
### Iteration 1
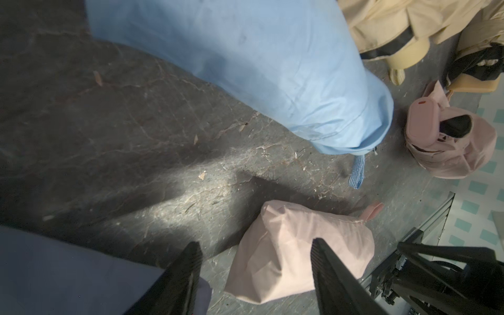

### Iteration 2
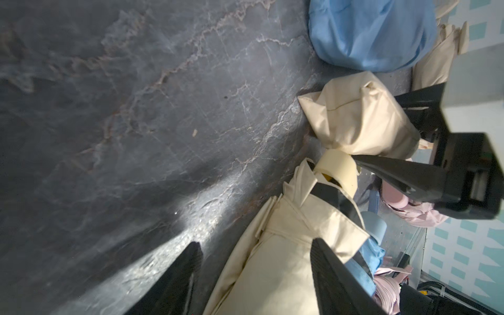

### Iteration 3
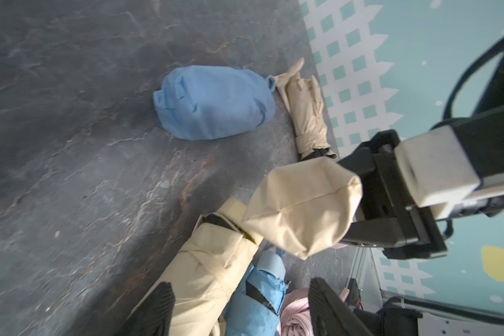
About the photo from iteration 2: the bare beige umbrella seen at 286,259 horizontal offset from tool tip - right by 2.1 cm
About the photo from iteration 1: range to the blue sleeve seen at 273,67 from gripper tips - 8.8 cm
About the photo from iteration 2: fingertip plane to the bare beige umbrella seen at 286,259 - 1.0 cm
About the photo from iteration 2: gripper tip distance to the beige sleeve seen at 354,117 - 11.8 cm
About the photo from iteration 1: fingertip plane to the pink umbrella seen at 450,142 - 12.7 cm
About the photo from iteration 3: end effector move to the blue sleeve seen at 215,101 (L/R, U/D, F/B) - left by 2.2 cm, up by 6.1 cm and forward by 14.1 cm
